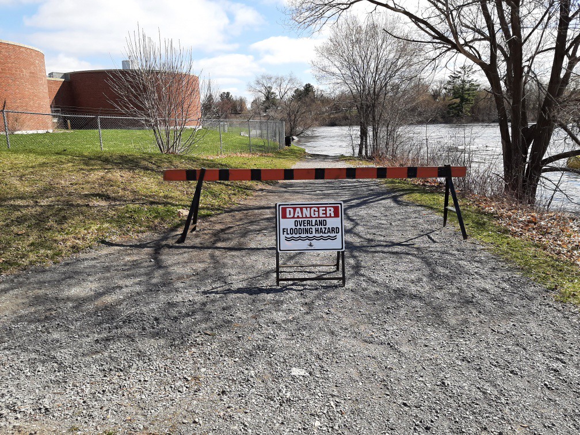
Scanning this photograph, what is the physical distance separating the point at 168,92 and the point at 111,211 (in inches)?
348

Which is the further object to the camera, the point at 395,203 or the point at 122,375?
the point at 395,203

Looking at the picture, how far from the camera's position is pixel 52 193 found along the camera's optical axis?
7941 millimetres

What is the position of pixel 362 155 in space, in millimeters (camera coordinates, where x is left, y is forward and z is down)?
(-5155, 29125, -4456)

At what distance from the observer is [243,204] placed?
10.2 m

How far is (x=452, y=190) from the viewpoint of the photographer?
6.85 meters

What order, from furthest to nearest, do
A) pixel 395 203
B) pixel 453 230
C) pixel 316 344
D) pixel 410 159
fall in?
pixel 410 159 > pixel 395 203 > pixel 453 230 > pixel 316 344

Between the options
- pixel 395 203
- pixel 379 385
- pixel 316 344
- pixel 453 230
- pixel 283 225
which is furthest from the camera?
pixel 395 203

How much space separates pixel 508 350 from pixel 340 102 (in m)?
31.9

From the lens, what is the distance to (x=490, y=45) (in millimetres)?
12562

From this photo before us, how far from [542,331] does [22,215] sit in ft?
24.4

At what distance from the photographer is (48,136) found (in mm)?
25938

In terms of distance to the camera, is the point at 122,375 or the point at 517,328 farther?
the point at 517,328

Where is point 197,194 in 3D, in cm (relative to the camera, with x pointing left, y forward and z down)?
(156, 683, -38)

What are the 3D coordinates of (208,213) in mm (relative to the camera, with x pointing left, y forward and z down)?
(1730, 8672, -92)

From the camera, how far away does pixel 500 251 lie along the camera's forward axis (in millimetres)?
6148

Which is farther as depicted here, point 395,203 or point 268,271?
point 395,203

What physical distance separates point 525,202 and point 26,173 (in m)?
12.0

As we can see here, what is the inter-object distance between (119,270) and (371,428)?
12.8 feet

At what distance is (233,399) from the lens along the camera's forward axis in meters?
2.82

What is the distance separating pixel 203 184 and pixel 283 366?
8.26 m

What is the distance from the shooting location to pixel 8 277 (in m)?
4.91

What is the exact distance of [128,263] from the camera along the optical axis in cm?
556
